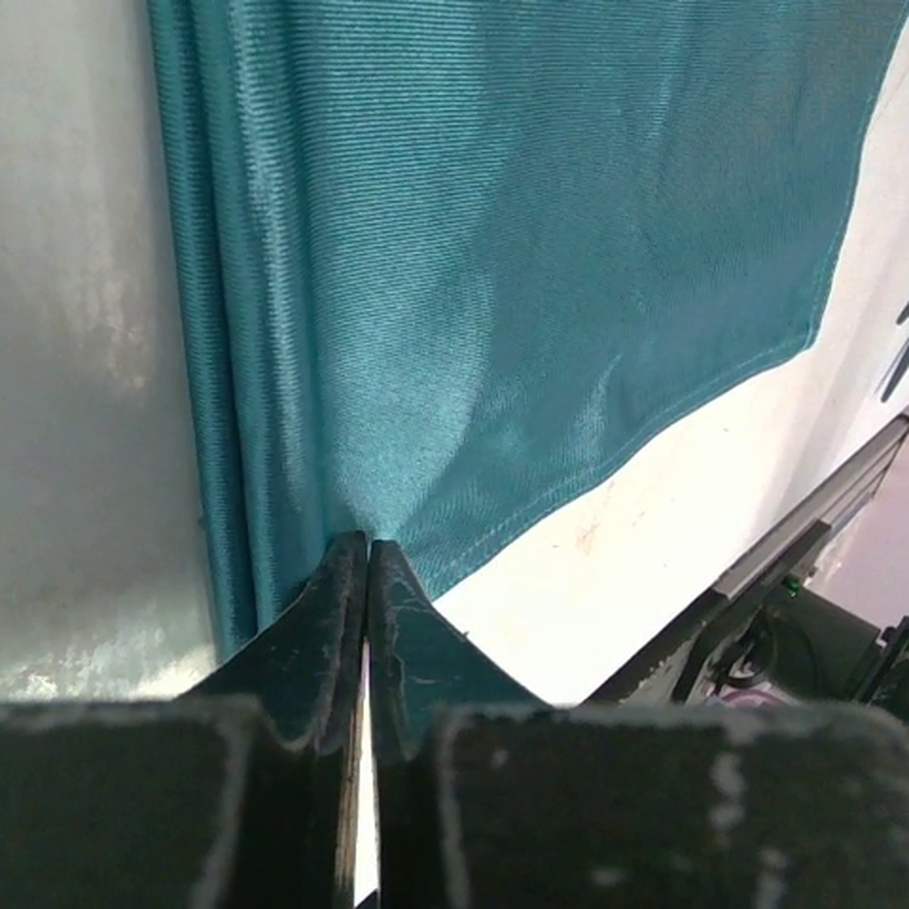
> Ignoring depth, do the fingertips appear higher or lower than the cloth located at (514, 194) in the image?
lower
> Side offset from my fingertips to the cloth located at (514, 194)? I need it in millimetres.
right by 25 mm
